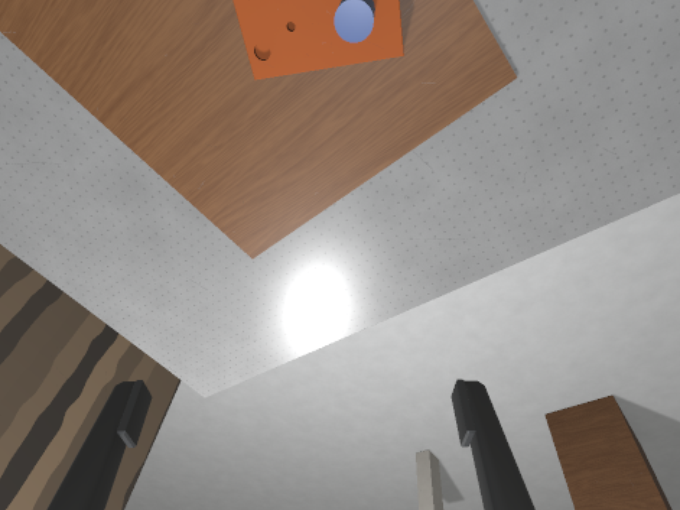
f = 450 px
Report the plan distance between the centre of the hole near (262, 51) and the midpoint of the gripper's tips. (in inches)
2.8 inches
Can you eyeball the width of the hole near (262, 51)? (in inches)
0.5 inches
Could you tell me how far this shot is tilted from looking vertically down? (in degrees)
37 deg
